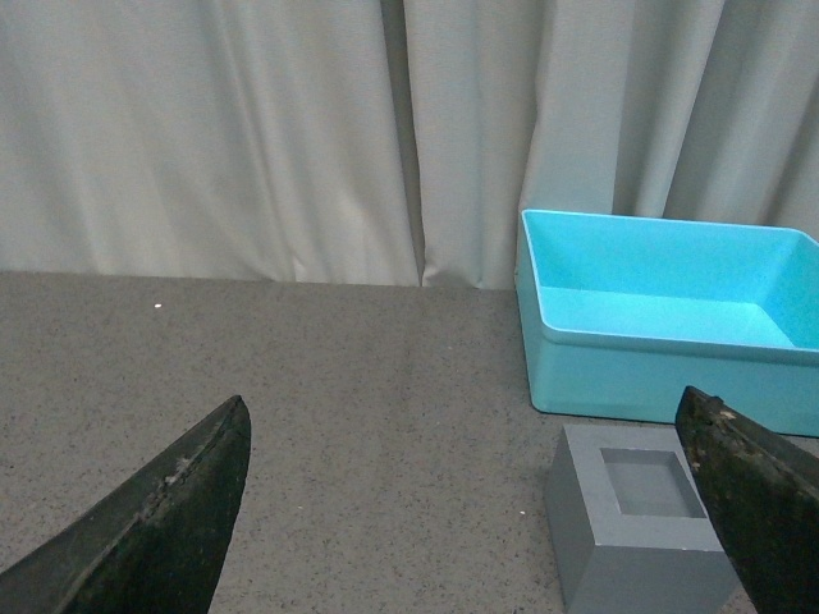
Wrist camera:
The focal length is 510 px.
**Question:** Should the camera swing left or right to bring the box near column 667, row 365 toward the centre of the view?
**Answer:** Right

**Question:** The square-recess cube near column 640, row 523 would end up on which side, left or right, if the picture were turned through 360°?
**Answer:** Right

